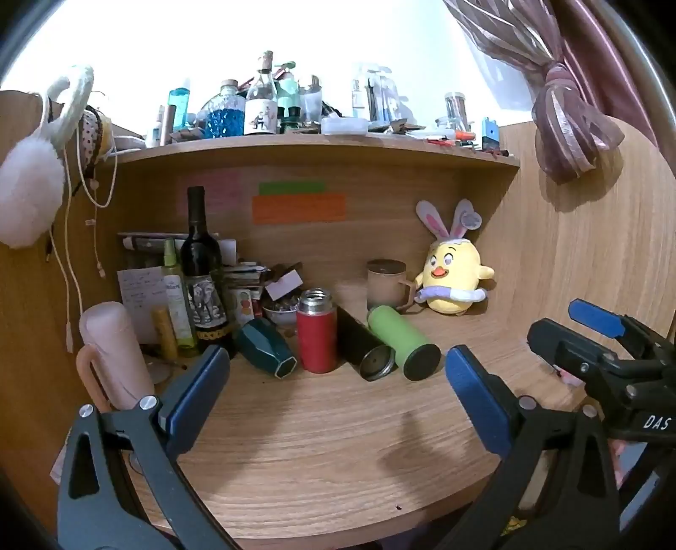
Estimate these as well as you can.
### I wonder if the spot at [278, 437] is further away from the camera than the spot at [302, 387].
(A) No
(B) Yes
A

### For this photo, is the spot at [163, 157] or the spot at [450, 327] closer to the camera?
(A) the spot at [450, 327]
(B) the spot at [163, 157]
B

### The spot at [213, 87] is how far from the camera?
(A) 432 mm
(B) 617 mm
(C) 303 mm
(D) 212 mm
A

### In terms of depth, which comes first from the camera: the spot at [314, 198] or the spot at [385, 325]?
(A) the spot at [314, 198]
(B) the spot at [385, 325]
B

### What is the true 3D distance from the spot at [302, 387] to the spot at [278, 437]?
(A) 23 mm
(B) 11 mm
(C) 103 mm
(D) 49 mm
C

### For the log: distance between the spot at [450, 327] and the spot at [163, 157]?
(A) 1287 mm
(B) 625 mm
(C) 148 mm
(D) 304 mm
B

